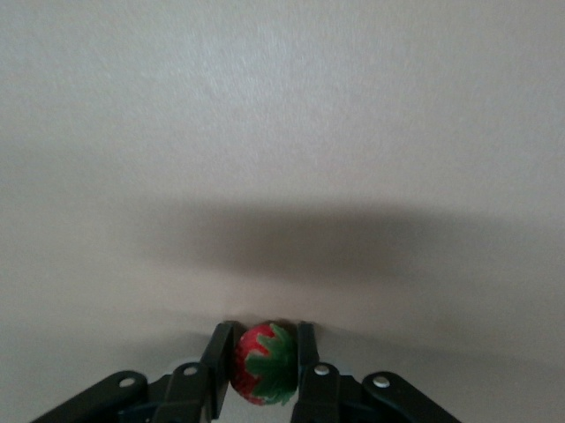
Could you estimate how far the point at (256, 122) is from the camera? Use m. Depth: 0.141 m.
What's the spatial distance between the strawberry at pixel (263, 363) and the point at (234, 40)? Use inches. Around 5.1 in, point to point.
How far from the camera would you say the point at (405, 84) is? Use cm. Approximately 13.6 cm.
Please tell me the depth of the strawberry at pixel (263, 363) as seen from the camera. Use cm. Roughly 13.5 cm.
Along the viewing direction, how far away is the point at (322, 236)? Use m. About 0.149 m.
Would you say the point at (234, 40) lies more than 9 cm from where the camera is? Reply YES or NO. YES
